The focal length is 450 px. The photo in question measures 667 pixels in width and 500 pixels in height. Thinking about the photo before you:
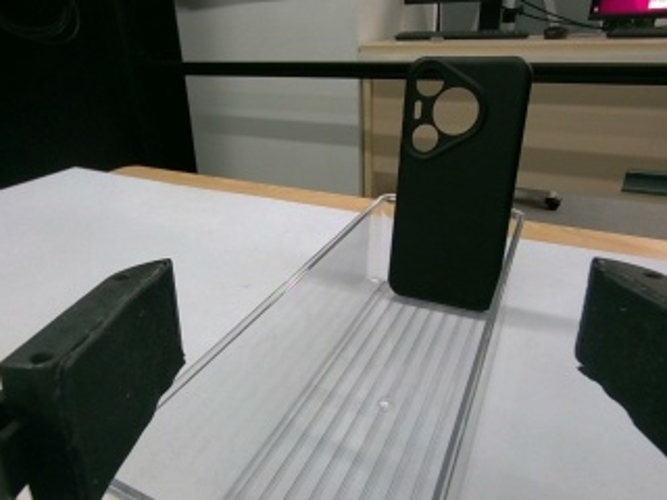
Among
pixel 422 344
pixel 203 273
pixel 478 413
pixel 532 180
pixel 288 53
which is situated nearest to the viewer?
pixel 478 413

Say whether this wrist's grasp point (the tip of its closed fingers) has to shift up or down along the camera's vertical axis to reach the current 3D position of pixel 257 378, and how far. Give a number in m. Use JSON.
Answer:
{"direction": "down", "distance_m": 0.056}

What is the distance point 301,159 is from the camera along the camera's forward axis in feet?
5.593

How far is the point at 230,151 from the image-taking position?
72.68 inches

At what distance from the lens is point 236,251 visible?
1.384ft

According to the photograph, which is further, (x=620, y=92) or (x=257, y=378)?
(x=620, y=92)

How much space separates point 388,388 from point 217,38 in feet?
5.505

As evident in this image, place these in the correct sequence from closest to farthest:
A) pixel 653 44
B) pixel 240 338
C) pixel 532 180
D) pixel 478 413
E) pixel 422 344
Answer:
pixel 240 338
pixel 478 413
pixel 422 344
pixel 653 44
pixel 532 180

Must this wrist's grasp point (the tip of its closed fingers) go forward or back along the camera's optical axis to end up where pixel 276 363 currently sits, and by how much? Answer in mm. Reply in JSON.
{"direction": "forward", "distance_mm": 120}

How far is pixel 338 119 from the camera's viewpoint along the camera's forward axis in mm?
1570

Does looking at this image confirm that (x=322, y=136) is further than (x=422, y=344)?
Yes

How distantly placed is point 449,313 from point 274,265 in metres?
0.156

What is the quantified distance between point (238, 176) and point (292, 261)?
155.3 centimetres

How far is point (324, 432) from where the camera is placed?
0.227 metres

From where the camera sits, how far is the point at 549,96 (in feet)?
4.127

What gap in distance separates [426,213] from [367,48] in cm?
127.0

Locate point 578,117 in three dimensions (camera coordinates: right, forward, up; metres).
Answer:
(0.683, 1.247, 0.369)

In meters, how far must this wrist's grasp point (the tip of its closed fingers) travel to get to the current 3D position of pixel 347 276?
0.178

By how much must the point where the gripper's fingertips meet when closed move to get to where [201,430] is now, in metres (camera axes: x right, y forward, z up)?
(-0.068, 0.086, -0.073)

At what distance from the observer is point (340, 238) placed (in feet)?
0.889

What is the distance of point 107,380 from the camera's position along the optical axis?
6.9 cm

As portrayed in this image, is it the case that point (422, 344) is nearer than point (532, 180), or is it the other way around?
point (422, 344)

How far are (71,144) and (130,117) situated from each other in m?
0.208

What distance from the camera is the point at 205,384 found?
0.195 m

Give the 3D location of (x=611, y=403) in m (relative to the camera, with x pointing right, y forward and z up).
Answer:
(0.147, 0.236, -0.081)

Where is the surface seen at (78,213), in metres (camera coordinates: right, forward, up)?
(-0.294, 0.522, 0.042)

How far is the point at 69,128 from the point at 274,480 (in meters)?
1.621
